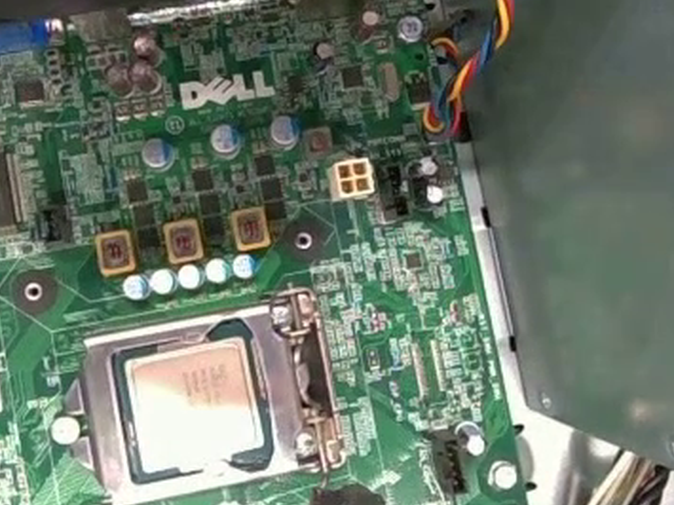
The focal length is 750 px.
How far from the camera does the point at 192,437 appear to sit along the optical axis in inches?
7.94

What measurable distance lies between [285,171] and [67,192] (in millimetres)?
61

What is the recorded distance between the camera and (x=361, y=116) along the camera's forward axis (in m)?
0.218

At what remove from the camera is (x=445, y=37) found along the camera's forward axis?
20.7cm

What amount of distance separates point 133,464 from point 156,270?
0.169 ft

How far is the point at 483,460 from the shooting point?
221 millimetres

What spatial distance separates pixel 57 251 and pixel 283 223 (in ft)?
0.206

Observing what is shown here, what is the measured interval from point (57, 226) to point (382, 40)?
0.107m

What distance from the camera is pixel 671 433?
0.159 m

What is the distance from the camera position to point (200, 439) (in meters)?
0.202

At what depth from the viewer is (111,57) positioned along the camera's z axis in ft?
0.677

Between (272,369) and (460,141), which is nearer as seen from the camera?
(272,369)

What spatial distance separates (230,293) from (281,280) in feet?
0.049

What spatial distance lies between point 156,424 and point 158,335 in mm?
23

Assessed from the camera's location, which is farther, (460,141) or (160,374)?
(460,141)

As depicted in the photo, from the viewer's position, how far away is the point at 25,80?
202 mm

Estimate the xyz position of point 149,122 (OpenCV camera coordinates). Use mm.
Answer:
(-53, -37, 208)

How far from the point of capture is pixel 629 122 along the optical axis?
0.150m

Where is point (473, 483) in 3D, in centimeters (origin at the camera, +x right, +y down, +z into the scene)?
(3.9, 6.6, 22.0)

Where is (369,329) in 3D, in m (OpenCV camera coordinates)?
(0.009, 0.022, 0.217)

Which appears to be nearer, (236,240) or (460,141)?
(236,240)
